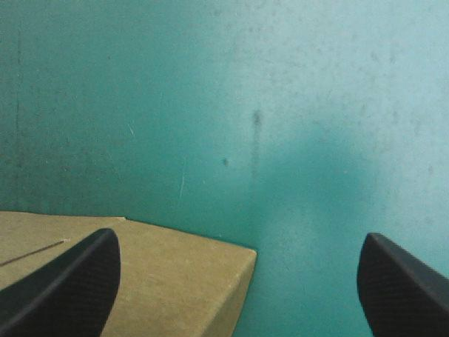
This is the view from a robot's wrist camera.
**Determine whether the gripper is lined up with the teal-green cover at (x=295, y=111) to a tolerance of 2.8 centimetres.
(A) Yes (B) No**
B

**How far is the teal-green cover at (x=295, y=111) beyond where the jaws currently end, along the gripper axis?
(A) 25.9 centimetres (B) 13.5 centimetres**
B

